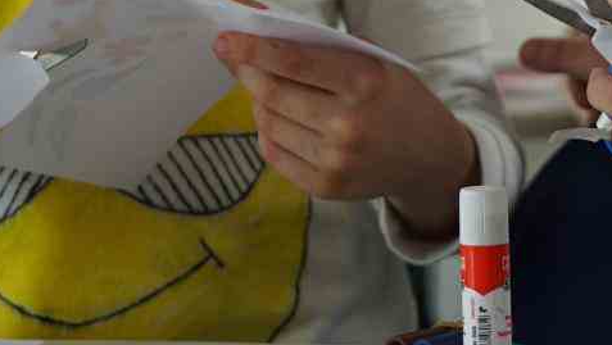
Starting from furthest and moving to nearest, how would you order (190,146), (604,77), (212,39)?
(190,146)
(212,39)
(604,77)

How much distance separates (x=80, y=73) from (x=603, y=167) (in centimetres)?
49

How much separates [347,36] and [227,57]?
0.09 m

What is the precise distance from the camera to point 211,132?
132 cm

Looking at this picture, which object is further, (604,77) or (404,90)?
(404,90)

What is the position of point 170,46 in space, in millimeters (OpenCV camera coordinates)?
(-89, -82, 1106)

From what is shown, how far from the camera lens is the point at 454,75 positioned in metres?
1.37

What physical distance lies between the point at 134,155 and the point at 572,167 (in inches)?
14.8

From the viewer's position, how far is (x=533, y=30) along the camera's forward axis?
268cm

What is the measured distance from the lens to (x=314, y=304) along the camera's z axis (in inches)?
53.0

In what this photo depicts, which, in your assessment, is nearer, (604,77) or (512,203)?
(604,77)

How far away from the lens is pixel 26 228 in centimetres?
130

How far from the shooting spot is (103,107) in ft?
3.85

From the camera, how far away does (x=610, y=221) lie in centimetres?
137

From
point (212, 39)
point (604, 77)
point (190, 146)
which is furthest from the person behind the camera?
point (190, 146)

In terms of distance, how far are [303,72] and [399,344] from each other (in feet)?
0.69

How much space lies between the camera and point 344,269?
1363 mm

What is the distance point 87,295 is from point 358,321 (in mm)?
224

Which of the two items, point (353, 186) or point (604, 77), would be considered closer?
point (604, 77)

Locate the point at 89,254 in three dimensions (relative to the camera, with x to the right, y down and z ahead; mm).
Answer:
(-167, 64, 1301)

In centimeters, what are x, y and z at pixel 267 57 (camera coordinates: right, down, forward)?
(-2, -7, 107)

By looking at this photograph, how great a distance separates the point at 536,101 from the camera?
2.04m

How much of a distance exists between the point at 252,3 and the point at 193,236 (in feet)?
1.17
